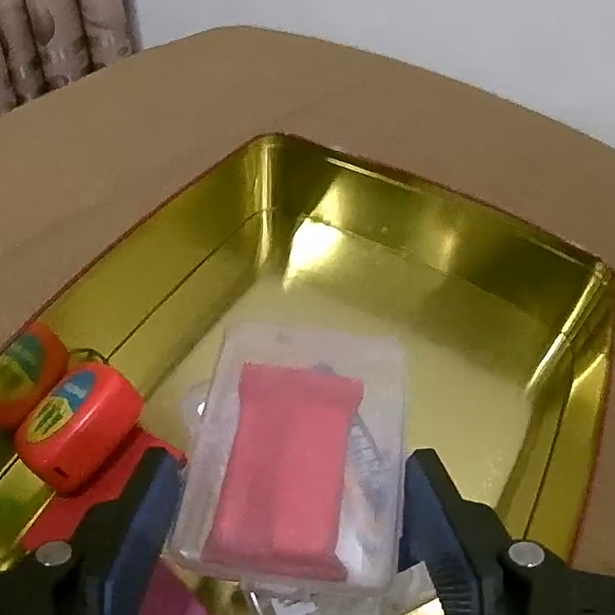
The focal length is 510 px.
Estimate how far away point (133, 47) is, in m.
0.73
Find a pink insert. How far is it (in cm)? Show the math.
Position in the image: (281, 489)
Opposite edges: (226, 465), (343, 477)
Span in the image = sqrt((343 - 226)^2 + (477 - 465)^2) = 118 px
Actual span: about 2.5 cm
Depth = focal length * actual span / span in the image = 510 * 2.5 / 118 = 10.8 cm
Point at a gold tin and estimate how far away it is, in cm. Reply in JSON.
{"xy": [295, 231], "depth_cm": 24.5}
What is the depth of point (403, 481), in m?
0.10
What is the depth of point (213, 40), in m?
0.50
